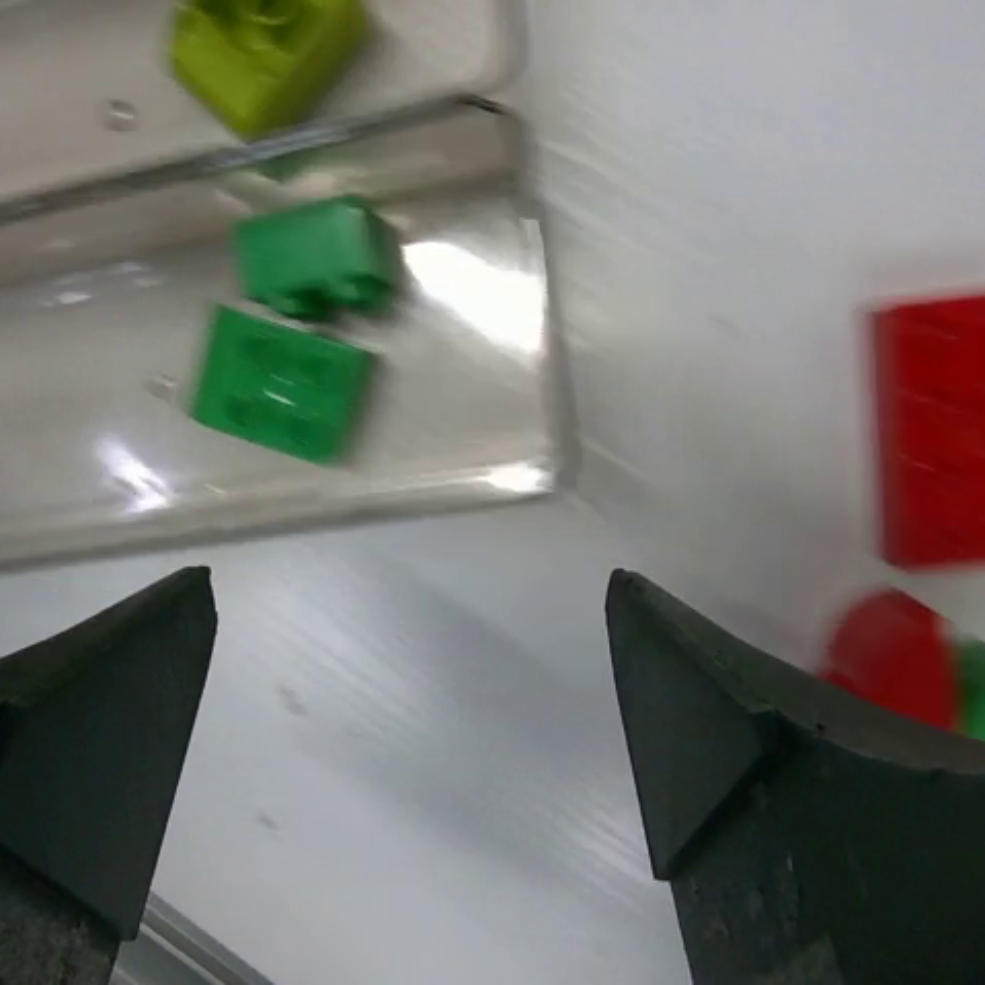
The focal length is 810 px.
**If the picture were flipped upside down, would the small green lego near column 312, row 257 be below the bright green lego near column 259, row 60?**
no

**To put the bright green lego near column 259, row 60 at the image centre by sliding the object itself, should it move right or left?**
right

